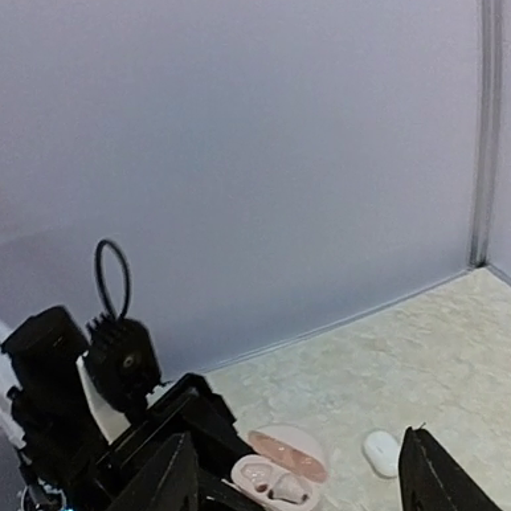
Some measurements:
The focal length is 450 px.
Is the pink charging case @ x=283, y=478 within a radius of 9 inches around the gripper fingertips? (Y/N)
Y
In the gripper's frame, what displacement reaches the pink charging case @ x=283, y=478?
0.2 inches left / 4.0 inches down / 2.3 inches forward
